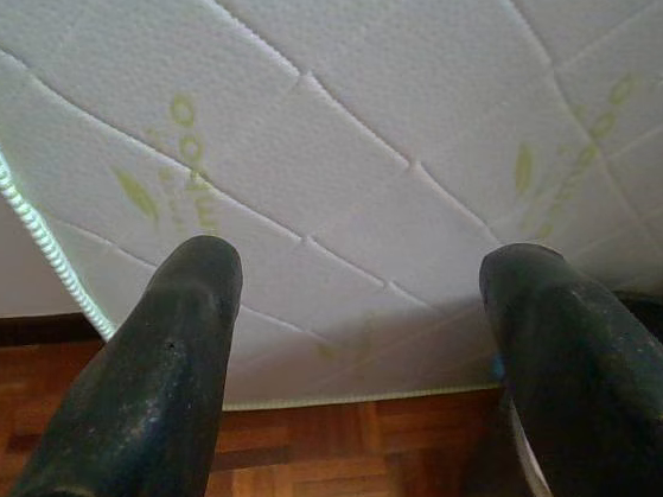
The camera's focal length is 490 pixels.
From this vantage point, how far off is pixel x=426, y=172?
A) 1669 mm
B) 789 mm
C) 373 mm
C
Which of pixel x=228, y=135 and pixel x=389, y=220 is at the front, depth-wise?
A) pixel x=389, y=220
B) pixel x=228, y=135
B
Could you estimate how far pixel x=161, y=221 is from the camera?
A) 381 mm
B) 182 mm
A
Camera distance of pixel x=594, y=384?
A) 102 mm
B) 160 mm
C) 64 mm
C
Of pixel x=326, y=459 and pixel x=122, y=259, which lies nearer to the camera?
A) pixel x=122, y=259
B) pixel x=326, y=459
A
What is the Euclidean distance between pixel x=161, y=221 and pixel x=426, y=172?
A) 114 mm
B) 212 mm
B
